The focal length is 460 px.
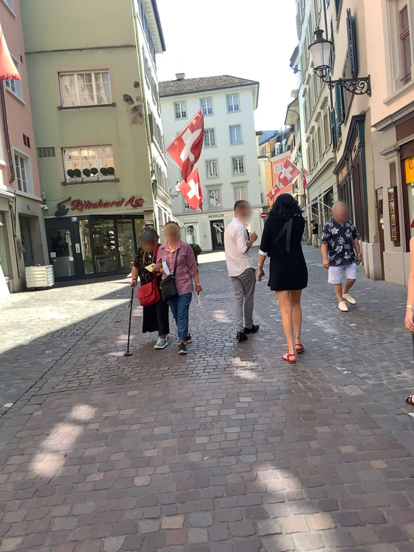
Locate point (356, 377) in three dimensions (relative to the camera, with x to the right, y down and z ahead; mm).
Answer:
(1297, 902, 4016)

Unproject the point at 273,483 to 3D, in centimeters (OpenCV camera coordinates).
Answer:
(35, 110, 242)

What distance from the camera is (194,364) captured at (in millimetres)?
4703

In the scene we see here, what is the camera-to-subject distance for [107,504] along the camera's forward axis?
234cm

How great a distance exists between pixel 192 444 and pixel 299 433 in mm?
705

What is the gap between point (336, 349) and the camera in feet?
16.0

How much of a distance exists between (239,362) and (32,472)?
237 centimetres

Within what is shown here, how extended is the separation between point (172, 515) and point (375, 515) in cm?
95

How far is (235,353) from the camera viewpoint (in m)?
4.97

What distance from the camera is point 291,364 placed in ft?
14.8

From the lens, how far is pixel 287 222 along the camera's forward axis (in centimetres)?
460

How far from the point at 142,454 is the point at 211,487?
1.96 ft

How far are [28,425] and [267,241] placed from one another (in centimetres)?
276

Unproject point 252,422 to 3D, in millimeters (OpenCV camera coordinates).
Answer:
(310, 1034, 3197)

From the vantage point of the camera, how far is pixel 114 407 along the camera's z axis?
12.1 ft

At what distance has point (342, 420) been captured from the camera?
3.15 m

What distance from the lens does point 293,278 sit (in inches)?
182
